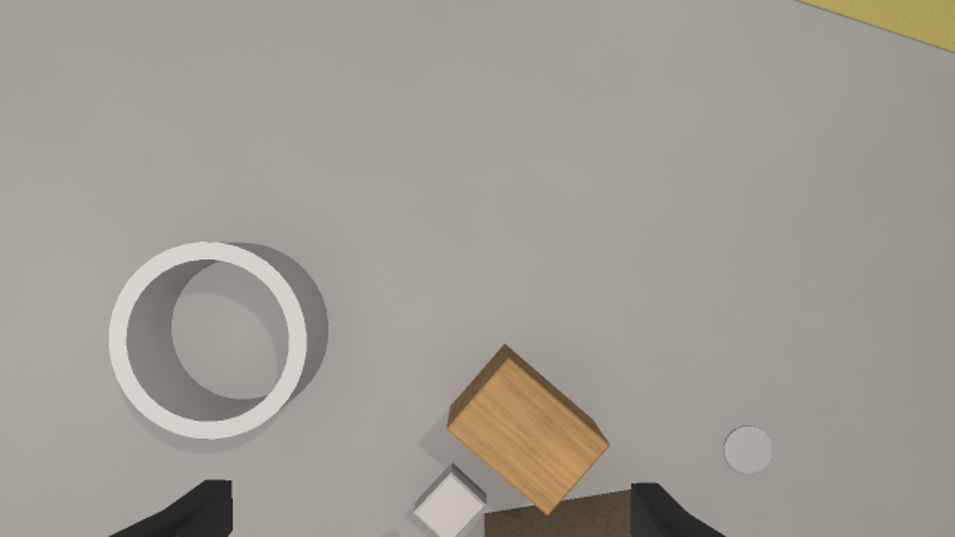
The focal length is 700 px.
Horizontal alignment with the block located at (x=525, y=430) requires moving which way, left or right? Right.
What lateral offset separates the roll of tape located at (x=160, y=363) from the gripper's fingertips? Left 5.9 inches.
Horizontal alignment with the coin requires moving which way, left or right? Right.
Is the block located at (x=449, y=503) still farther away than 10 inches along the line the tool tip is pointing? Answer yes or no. No.
